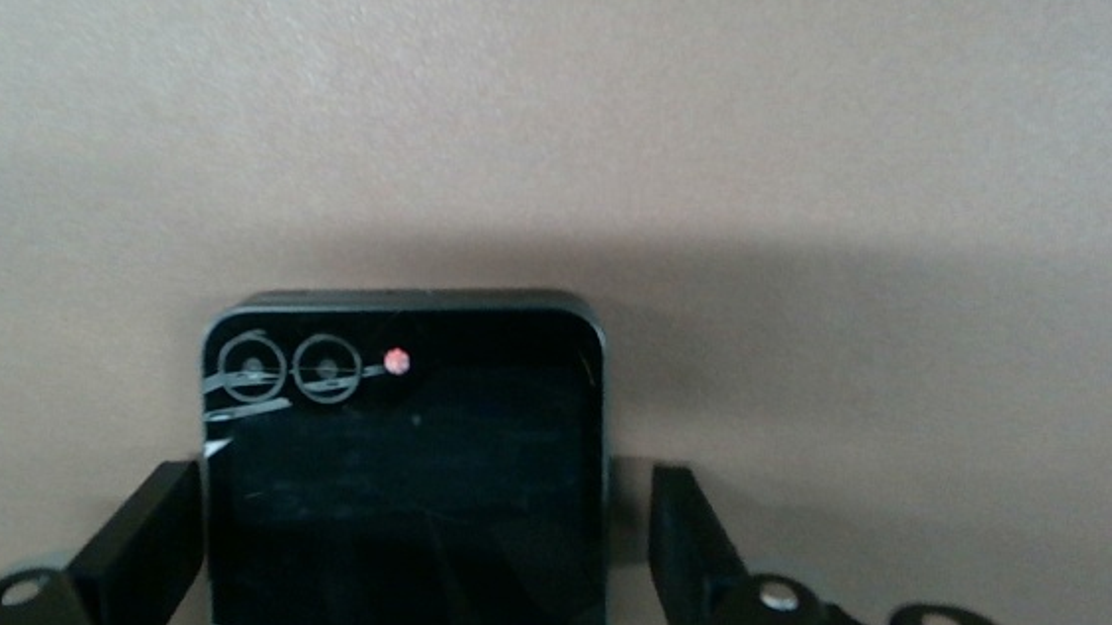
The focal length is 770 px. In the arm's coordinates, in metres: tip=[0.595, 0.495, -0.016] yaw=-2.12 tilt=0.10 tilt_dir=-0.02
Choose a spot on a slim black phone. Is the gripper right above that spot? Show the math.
Slim black phone: at (406, 459)
Going straight down, the gripper lands at: (433, 485)
Gap right in the picture ≈ -0.001 m
Gap up in the picture ≈ 0.017 m
Picture right, in the arm's axes = (cos(yaw), sin(yaw)) = (cos(-2.12), sin(-2.12)) = (-0.522, -0.853)
Picture up, in the arm's axes = (-sin(yaw), cos(yaw)) = (0.853, -0.522)
Move = gap right * picture right + gap up * picture up = -0.001 * (-0.522, -0.853) + 0.017 * (0.853, -0.522) = (0.015, -0.008) m
New position = tip + move = (0.595, 0.495) + (0.015, -0.008) = (0.610, 0.487) m
Length of the move = sqrt(0.015^2 + (-0.008)^2) = 0.017 m
Lined up (within 0.02 m)? 0.017 < 0.02, so yes
